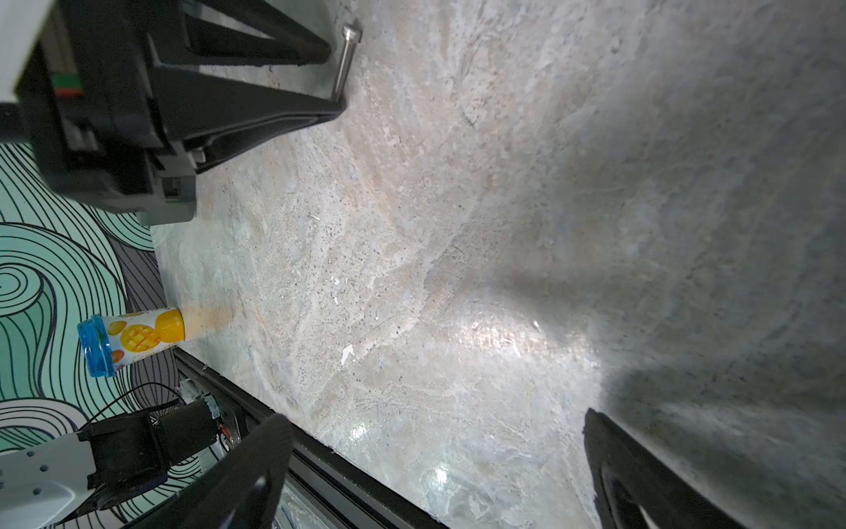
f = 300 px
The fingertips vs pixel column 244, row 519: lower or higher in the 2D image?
higher
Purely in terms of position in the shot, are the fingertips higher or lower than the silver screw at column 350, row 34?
lower
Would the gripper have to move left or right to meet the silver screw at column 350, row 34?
left
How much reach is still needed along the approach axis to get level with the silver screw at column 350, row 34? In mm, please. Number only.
113
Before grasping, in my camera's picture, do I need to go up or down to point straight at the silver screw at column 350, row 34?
up
